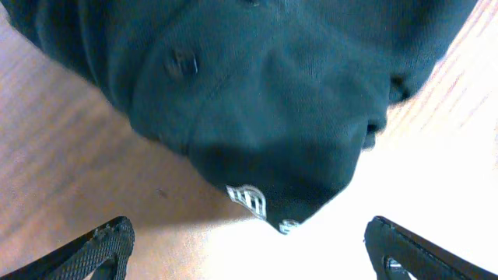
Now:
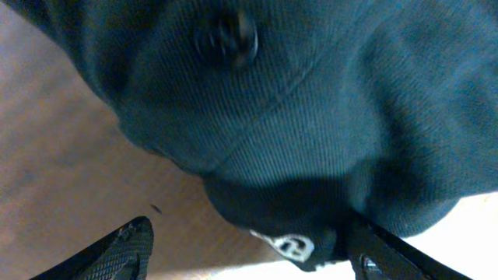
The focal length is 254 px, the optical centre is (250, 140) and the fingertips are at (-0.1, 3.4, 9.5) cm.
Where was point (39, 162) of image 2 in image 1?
[77, 169]
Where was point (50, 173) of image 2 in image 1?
[85, 175]
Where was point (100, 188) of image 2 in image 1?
[122, 183]
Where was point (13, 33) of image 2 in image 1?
[57, 78]
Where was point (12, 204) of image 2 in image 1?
[60, 199]
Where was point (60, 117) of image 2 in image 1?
[91, 135]
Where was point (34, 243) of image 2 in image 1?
[78, 225]
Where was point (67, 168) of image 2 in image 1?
[97, 171]
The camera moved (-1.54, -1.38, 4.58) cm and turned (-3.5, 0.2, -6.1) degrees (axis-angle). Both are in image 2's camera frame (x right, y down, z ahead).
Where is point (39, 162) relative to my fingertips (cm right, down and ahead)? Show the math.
Same point in image 1: (77, 169)
Lens distortion: small
Corrected for the turn = (77, 169) rotated by (3.5, -0.2, 6.1) degrees = (75, 135)
Parallax in x = 75 - 39 = 36 px
Pixels from centre = 75 - 250 = -175 px
Depth = (focal length × move right - pixels from centre × move ahead) / parallax = (254 × (-1.54) - (-175) × 4.58) / 36 = (-391.16 - (-801.5)) / 36 = 410.34 / 36 = 11.4 cm
Right of the camera ≈ -9.7 cm
Down from the camera ≈ 1.0 cm
From the fingertips = (right, down, depth) - fingertips = (-9.7, 1.0, 11.4) - (-0.1, 3.4, 9.5) = (-9.6, -2.4, 1.9) cm
Between the fingers? no
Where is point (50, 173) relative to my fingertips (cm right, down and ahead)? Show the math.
Same point in image 1: (85, 175)
Lens distortion: small
Corrected for the turn = (85, 175) rotated by (3.5, -0.2, 6.1) degrees = (83, 142)
Parallax in x = 83 - 50 = 33 px
Pixels from centre = 83 - 250 = -167 px
Depth = (focal length × move right - pixels from centre × move ahead) / parallax = (254 × (-1.54) - (-167) × 4.58) / 33 = (-391.16 - (-764.86)) / 33 = 373.7 / 33 = 11.3 cm
Right of the camera ≈ -9.1 cm
Down from the camera ≈ 1.5 cm
From the fingertips = (right, down, depth) - fingertips = (-9.1, 1.5, 11.3) - (-0.1, 3.4, 9.5) = (-9.0, -1.9, 1.8) cm
Between the fingers? no
